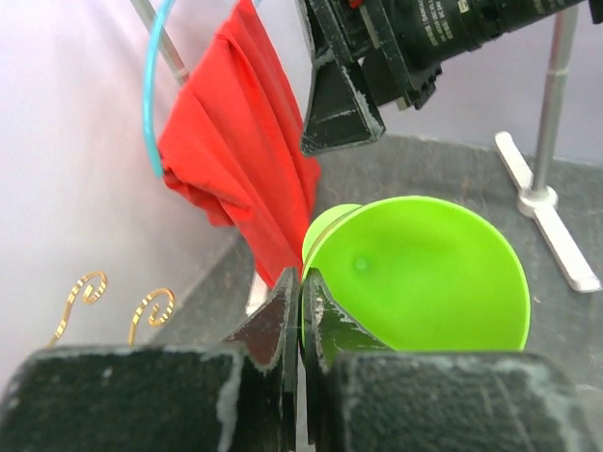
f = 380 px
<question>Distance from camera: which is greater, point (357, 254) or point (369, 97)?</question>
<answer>Point (369, 97) is more distant.</answer>
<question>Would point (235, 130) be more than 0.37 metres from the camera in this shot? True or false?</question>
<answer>True</answer>
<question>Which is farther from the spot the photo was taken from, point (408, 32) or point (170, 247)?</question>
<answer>The more distant is point (170, 247).</answer>
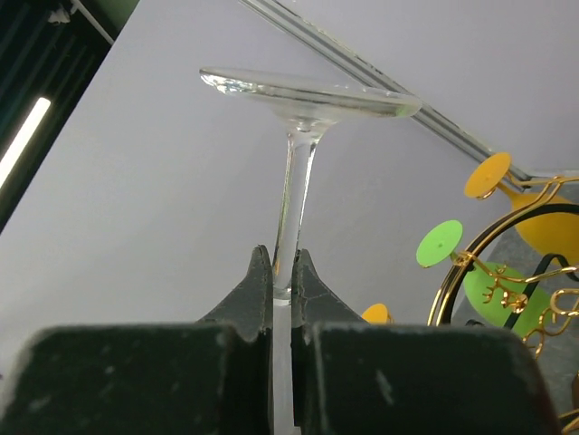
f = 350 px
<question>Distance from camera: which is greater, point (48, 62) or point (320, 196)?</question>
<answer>Point (48, 62) is more distant.</answer>
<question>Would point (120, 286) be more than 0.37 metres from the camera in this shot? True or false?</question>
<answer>True</answer>
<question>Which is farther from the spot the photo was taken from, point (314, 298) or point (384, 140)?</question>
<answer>The more distant is point (384, 140).</answer>
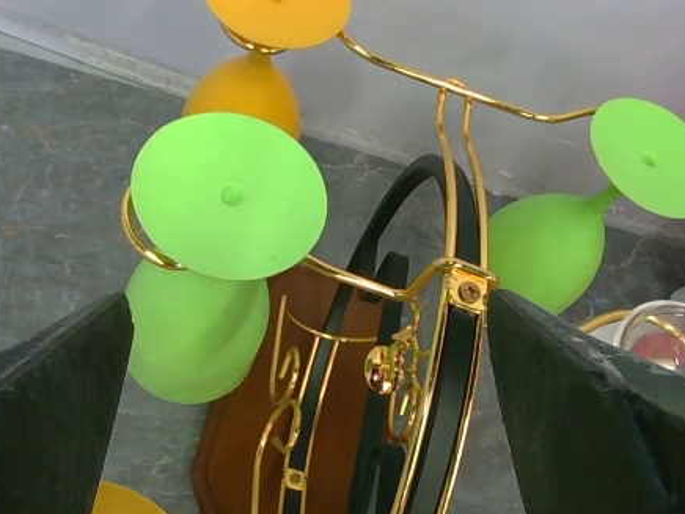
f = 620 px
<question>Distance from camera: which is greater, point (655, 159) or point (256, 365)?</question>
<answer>Point (256, 365) is more distant.</answer>
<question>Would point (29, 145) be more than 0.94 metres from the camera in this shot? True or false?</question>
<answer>False</answer>
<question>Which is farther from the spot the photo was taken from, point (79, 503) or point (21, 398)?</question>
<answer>The more distant is point (79, 503).</answer>
